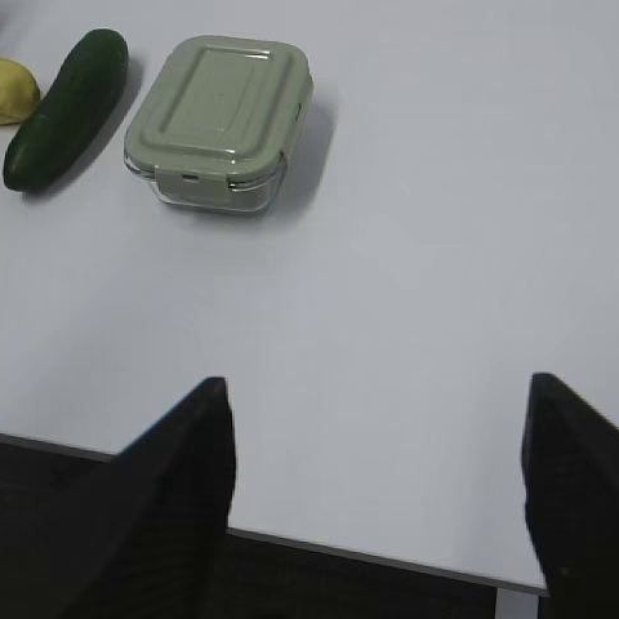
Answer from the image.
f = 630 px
TCP correction for the cucumber at pixel (83, 97) (inches) = left: 8, then up: 0
required lateral move for the sage-green lunch box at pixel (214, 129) = left
the cucumber at pixel (83, 97) approach depth from the fingertips (inches) = 15
end effector approach offset of the sage-green lunch box (inches) = 13
